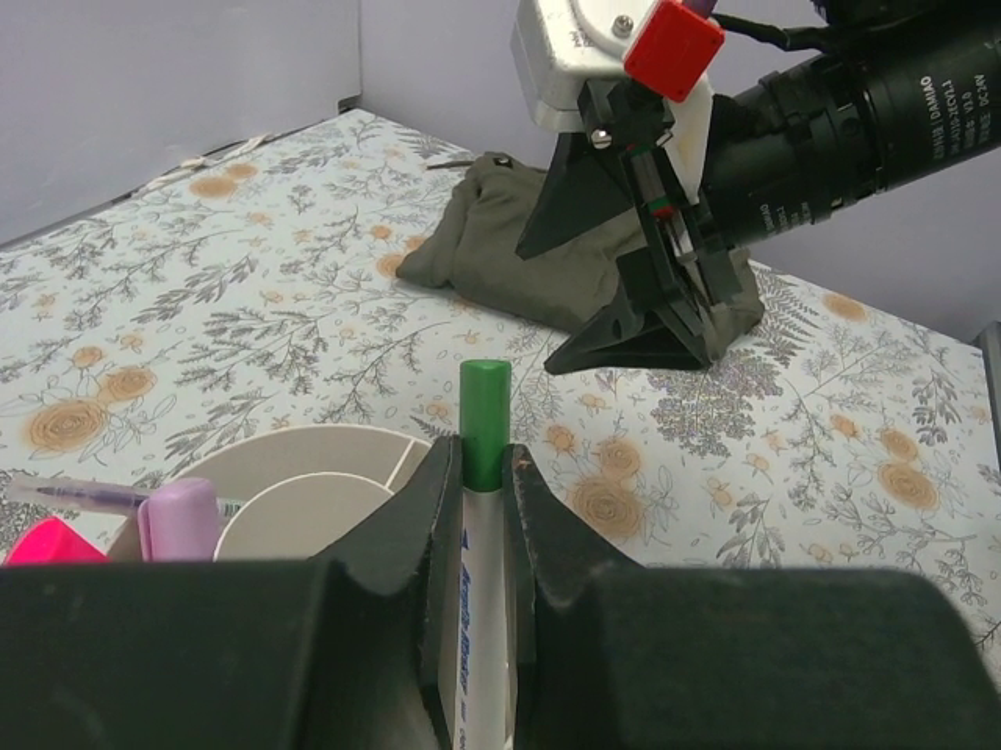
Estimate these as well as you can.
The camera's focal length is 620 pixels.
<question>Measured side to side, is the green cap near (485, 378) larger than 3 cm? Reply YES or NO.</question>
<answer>NO</answer>
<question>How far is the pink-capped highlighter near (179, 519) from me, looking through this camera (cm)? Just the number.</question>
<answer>18.7</answer>
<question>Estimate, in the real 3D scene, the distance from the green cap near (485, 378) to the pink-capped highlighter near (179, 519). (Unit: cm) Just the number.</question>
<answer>11.4</answer>
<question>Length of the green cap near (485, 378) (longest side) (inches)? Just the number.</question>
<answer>1.2</answer>
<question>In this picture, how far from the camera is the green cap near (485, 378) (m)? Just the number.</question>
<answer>0.141</answer>
